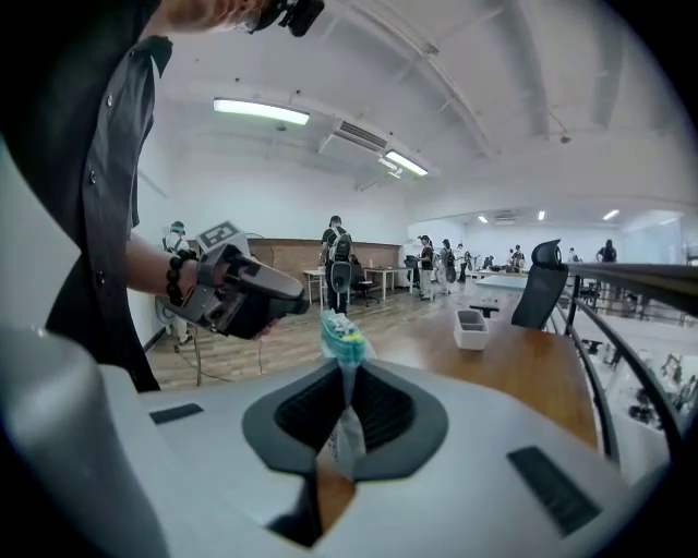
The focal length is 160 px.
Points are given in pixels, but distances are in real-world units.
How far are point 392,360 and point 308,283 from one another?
3274 millimetres

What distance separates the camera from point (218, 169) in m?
2.22

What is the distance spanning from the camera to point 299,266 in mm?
3373

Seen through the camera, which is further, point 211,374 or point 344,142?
point 344,142

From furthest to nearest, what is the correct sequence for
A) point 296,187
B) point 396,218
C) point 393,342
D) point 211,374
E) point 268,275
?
point 396,218 → point 296,187 → point 211,374 → point 393,342 → point 268,275

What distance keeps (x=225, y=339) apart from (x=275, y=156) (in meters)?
3.38

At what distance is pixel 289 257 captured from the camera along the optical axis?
3.24 metres

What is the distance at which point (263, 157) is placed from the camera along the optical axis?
2601 millimetres

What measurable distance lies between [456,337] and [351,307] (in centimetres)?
279.6

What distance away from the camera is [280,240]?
10.163 feet

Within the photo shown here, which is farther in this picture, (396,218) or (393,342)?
(396,218)

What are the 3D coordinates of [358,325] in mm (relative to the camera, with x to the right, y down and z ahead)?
(143, 750, 2379)

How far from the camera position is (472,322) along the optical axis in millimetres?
485

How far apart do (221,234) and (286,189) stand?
3393mm

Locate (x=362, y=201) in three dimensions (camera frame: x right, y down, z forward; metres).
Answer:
(0.351, -1.860, 3.909)

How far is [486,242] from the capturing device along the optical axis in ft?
14.59

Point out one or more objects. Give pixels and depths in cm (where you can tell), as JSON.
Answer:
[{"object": "pouch", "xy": [343, 342]}, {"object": "bin", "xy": [471, 326], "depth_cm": 44.7}]

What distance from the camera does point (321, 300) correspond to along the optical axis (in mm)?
3002
